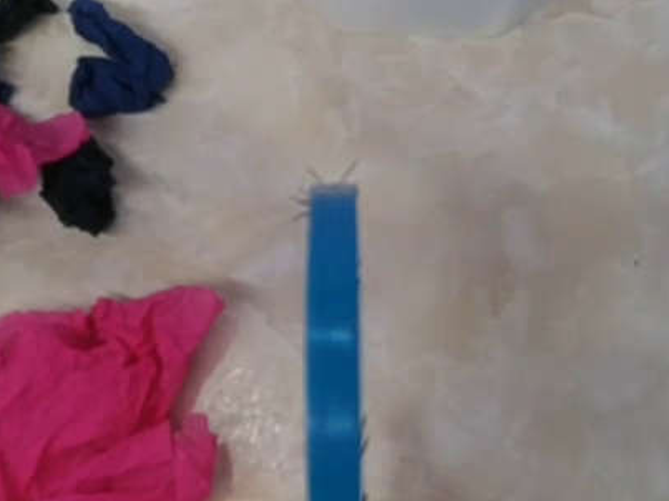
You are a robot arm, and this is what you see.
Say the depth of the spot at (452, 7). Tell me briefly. In camera coordinates, the spot at (452, 7) has a depth of 30.6 centimeters.
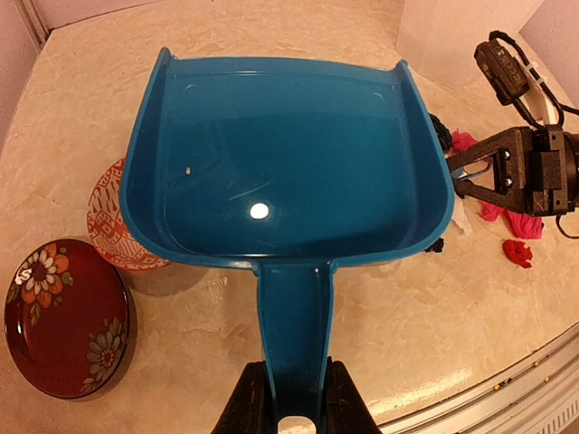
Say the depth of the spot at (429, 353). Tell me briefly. In camera coordinates, the spot at (429, 353) has a depth of 28.0 centimeters.
